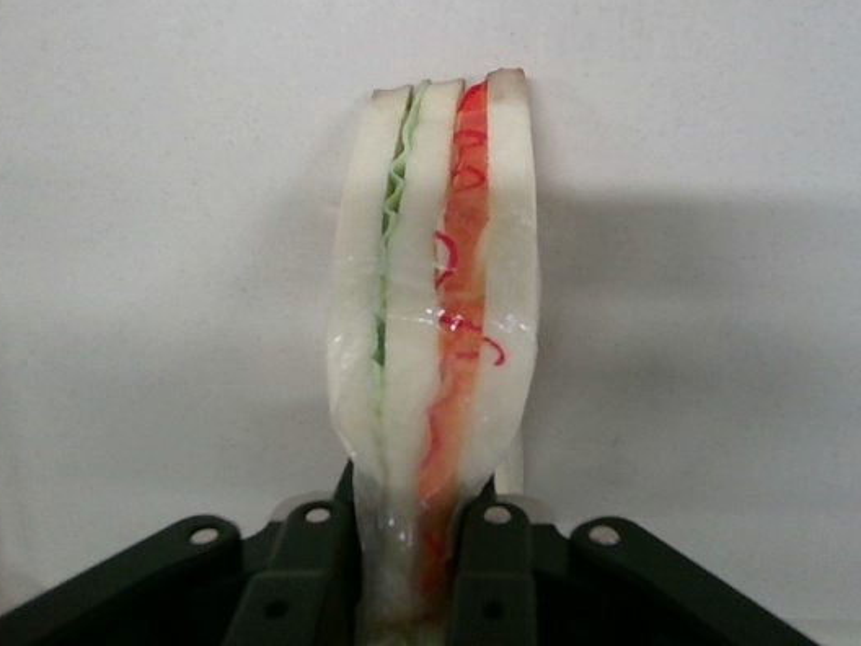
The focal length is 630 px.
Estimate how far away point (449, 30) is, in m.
0.187
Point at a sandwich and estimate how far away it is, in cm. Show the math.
Location: (432, 336)
Endpoints: (327, 351), (535, 361)
Size in pixels = sqrt((535 - 327)^2 + (361 - 351)^2) = 208 px
Actual size: about 4.3 cm
Depth = focal length * actual size / size in pixels = 630 * 4.3 / 208 = 13.0 cm
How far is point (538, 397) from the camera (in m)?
0.217
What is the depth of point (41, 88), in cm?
19.1
